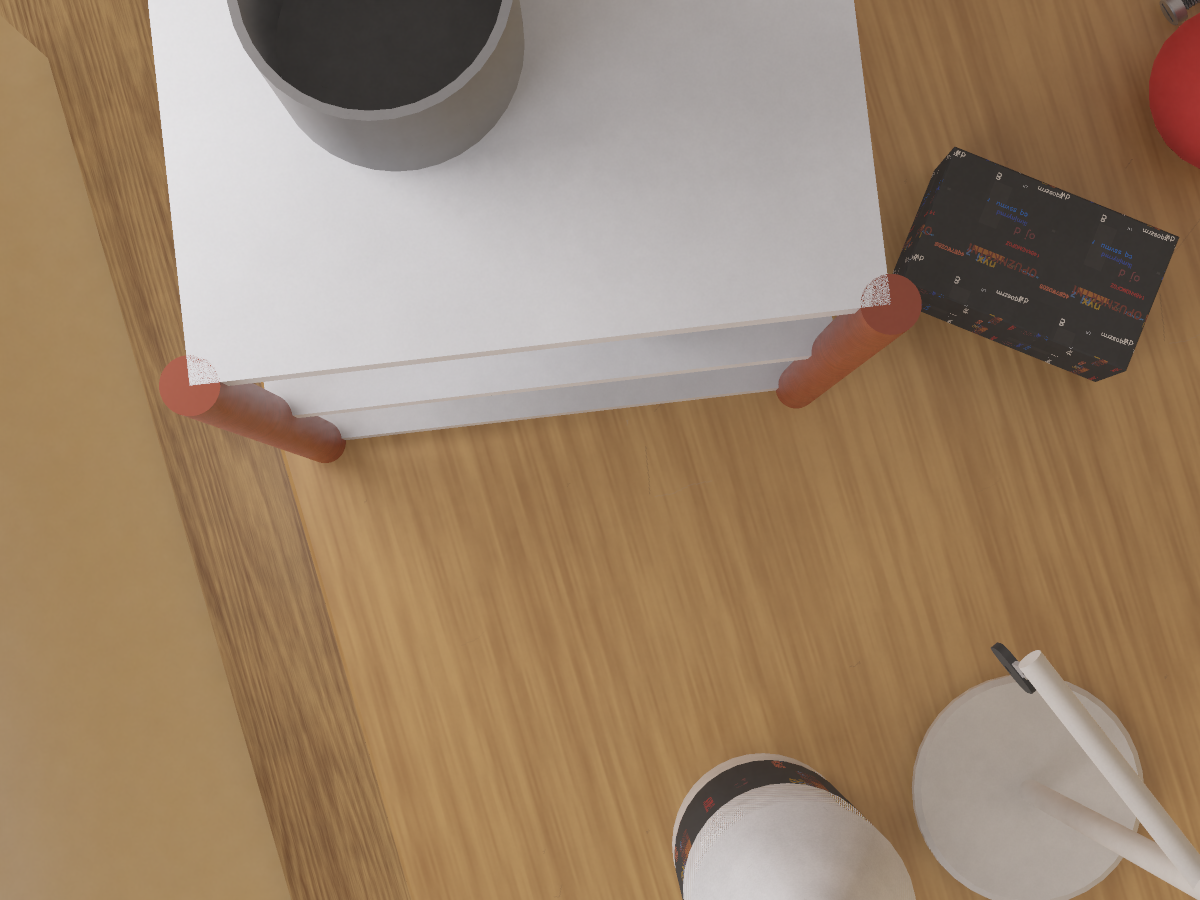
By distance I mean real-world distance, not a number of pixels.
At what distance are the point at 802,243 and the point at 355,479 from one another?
43.1 cm

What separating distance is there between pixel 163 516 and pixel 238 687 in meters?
0.173

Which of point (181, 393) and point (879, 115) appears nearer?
point (181, 393)

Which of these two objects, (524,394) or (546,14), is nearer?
(546,14)

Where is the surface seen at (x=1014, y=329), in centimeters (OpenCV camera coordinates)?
(19.2, -5.6, 110.6)

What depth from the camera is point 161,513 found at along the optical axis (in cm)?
196.1

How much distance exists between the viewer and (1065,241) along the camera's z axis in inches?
43.19

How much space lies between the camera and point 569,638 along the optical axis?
1159mm

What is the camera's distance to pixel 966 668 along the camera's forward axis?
1.158m

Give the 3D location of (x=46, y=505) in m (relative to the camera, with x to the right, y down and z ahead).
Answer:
(-0.360, 0.036, 1.551)

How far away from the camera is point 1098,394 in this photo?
3.820 ft

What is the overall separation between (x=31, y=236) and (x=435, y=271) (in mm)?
1052

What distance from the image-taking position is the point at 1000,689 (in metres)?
1.144

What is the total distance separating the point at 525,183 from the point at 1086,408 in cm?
46.6

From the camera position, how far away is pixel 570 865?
1.154 m

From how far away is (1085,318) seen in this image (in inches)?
43.12

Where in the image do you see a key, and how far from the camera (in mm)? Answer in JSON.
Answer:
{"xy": [1012, 667], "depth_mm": 843}

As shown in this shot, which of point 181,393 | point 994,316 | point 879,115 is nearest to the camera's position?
point 181,393
